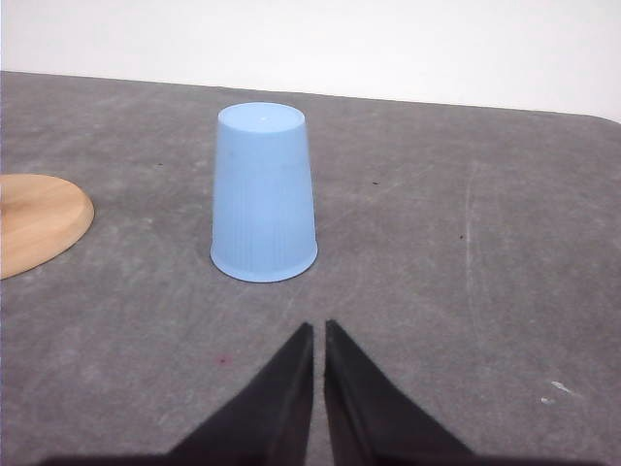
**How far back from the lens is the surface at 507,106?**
approx. 69.4 centimeters

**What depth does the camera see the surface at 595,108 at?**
approx. 68.5 centimeters

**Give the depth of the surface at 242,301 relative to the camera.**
approx. 29.9 centimeters

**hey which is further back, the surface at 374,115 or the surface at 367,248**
the surface at 374,115

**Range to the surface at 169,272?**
approx. 32.0 centimeters

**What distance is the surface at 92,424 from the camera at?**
approx. 21.9 centimeters

